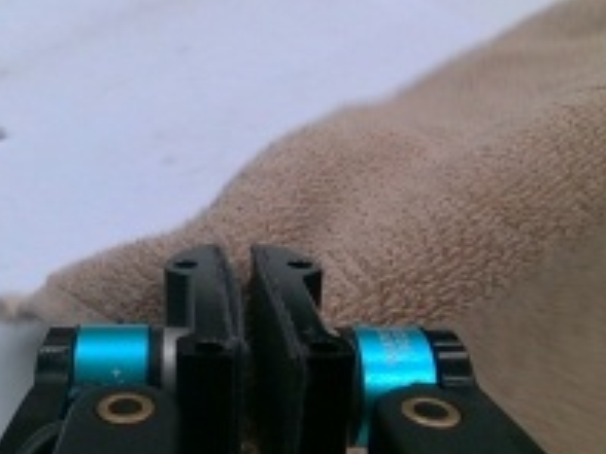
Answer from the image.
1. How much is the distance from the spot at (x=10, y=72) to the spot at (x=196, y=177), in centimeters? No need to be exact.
8 cm
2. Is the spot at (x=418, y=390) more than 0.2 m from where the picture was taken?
No
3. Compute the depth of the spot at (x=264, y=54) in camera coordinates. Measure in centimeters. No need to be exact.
28 cm
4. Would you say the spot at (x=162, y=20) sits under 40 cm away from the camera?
Yes
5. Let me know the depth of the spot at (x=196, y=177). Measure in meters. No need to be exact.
0.22 m
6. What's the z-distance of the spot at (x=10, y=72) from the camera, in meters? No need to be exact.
0.24 m
